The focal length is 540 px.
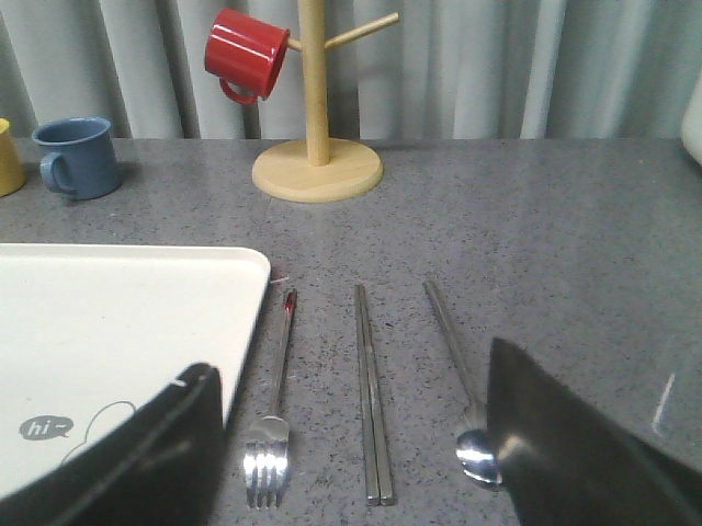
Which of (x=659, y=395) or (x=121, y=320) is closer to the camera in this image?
(x=659, y=395)

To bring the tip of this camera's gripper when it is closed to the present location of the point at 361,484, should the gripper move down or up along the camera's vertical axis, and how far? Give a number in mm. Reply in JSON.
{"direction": "down", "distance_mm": 97}

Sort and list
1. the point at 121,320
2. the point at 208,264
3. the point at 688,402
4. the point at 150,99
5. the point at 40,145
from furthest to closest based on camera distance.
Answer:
the point at 150,99
the point at 40,145
the point at 208,264
the point at 121,320
the point at 688,402

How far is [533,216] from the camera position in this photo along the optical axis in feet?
1.740

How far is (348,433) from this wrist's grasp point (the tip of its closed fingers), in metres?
0.225

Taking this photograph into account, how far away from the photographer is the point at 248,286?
1.455 feet

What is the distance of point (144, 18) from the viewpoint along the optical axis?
2.118 ft

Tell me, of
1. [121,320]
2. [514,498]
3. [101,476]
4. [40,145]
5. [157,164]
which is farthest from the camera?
[157,164]

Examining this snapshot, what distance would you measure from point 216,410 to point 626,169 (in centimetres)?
61.6

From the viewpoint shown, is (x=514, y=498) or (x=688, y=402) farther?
(x=688, y=402)

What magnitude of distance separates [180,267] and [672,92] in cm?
61.7

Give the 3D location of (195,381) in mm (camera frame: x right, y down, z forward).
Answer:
(-28, 25, 102)

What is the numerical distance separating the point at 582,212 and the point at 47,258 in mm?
500

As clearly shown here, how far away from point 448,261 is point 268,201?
0.674 ft

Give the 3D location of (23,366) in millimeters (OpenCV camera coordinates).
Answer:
(-223, 80, 375)

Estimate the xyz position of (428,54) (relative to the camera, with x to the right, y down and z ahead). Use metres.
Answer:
(0.098, -0.237, 0.656)

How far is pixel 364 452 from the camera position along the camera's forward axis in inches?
12.34

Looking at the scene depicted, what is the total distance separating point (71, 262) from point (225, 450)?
25.4 cm

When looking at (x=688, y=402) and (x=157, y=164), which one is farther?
(x=157, y=164)

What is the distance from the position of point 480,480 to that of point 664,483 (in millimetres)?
254

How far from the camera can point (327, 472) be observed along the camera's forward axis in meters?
0.306

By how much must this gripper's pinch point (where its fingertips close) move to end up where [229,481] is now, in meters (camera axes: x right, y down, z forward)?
(-0.069, 0.097, 0.187)

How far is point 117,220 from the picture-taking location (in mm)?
538

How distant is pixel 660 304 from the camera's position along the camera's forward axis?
16.45 inches

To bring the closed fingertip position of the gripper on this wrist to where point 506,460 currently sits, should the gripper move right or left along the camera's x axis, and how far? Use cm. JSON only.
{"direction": "right", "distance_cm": 2.8}

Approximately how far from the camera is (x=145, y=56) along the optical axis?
2.185 ft

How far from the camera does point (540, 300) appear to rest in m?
0.424
